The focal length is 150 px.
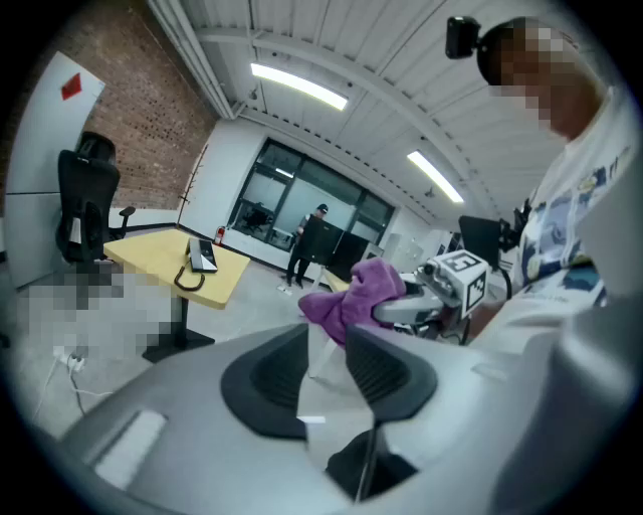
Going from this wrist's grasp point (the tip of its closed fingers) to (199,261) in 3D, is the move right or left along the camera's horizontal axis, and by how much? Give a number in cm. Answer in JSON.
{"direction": "left", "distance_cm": 51.8}

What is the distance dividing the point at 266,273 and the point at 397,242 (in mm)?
2657

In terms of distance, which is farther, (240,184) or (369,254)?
(240,184)

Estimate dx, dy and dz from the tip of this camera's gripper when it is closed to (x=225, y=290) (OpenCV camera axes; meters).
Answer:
(-0.380, 0.088, 0.399)

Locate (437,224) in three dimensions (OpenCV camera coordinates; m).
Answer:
(3.005, -0.747, 3.400)

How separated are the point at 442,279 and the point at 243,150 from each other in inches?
135.92

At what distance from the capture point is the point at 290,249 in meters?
3.223

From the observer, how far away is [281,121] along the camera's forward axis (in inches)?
91.61

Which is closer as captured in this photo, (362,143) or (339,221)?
(362,143)

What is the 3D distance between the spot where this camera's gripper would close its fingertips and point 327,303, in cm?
9.6

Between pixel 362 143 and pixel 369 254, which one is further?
pixel 362 143

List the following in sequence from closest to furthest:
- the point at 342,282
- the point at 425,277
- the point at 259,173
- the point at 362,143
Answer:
1. the point at 425,277
2. the point at 342,282
3. the point at 362,143
4. the point at 259,173

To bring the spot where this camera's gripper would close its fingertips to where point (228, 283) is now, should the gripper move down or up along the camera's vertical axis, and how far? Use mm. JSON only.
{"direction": "down", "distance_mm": 71}

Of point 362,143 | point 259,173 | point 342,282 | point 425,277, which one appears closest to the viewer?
point 425,277

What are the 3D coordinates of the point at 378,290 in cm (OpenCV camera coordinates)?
(6.6, 4.5, 17.3)

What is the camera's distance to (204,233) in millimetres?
2506

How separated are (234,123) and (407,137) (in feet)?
10.351

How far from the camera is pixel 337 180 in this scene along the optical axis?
3.201 meters

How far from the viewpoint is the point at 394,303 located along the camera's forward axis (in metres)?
0.169

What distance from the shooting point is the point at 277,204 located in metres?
3.006

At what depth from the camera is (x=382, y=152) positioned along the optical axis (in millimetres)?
2194

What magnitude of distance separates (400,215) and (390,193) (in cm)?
59.0

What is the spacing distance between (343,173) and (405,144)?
157.8 cm

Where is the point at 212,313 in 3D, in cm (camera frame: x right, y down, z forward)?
(-100.6, 54.7, 114.2)

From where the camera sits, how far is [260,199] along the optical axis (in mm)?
2919

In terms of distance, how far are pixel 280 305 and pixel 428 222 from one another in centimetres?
397.3

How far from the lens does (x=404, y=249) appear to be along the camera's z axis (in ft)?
9.764
